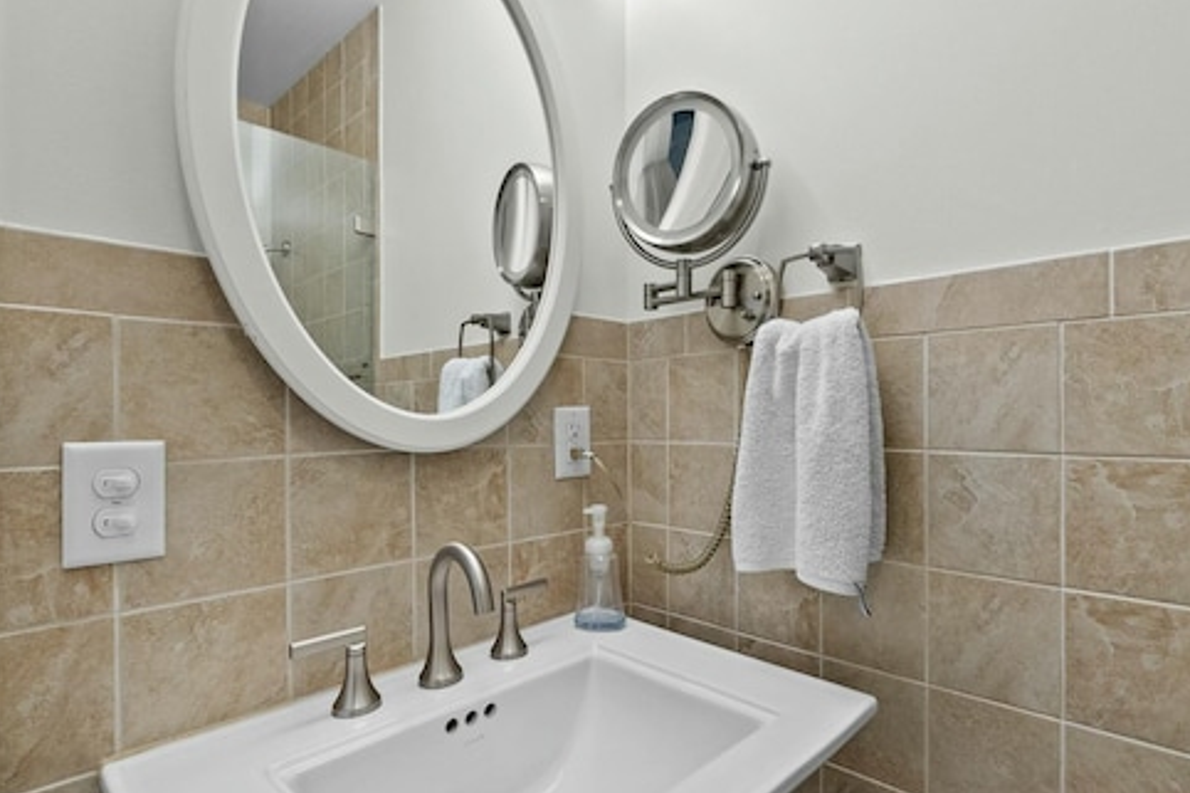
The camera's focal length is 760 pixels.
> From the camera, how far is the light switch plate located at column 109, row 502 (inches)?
About 28.7 in.
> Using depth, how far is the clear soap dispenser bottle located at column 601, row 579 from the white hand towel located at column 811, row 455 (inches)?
Somewhere around 15.3 in.
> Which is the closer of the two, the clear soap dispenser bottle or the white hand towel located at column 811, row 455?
The white hand towel is in front.
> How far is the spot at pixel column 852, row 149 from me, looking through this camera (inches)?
Approximately 38.1 in.
